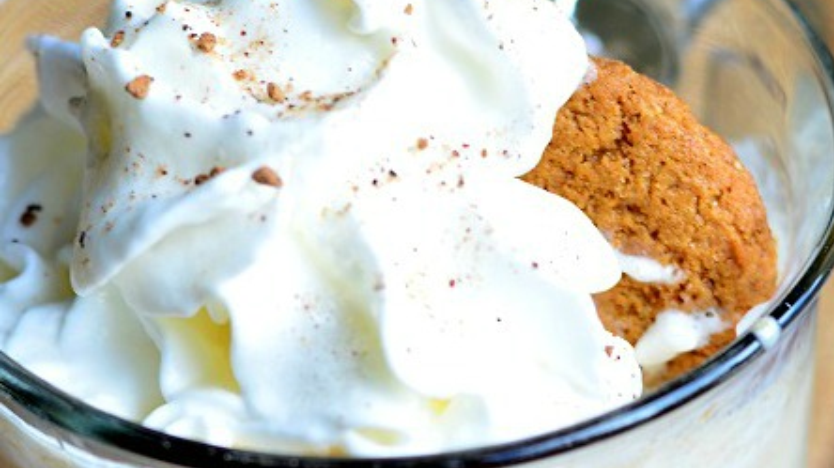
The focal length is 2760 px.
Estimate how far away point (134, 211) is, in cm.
26.0
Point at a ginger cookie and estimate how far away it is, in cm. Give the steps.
Location: (660, 209)
Edge pixels: (592, 70), (727, 341)
Span in pixels = √((727 - 592)² + (341 - 70)²) = 303 px
Actual span ≈ 3.0 cm
Depth = focal length · actual span / span in pixels = 2760 · 3.0 / 303 = 27.3 cm
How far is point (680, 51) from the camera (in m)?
0.31
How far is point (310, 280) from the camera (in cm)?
25.9
